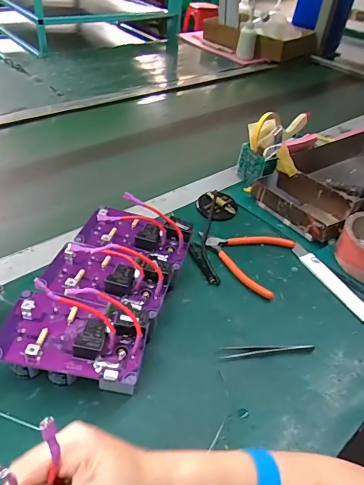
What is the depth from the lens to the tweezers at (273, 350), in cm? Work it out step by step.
Edges: (220, 356), (314, 348)
Real span across the view ~ 11.0 cm
Span in the image = sqrt((314 - 220)**2 + (356 - 348)**2) = 94 px
Focal length ~ 390 px
Distance = focal length * real span / span in the image = 390 * 11.0 / 94 = 45.6 cm
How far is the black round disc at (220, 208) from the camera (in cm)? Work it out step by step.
Edges: (195, 206), (237, 206)
Real span across the view ~ 7.1 cm
Span in the image = 237 - 195 = 42 px
Distance = focal length * real span / span in the image = 390 * 7.1 / 42 = 65.9 cm
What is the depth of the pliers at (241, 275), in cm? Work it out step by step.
Edges: (205, 245), (295, 245)
Real span across the view ~ 13.4 cm
Span in the image = 295 - 205 = 90 px
Distance = focal length * real span / span in the image = 390 * 13.4 / 90 = 58.1 cm
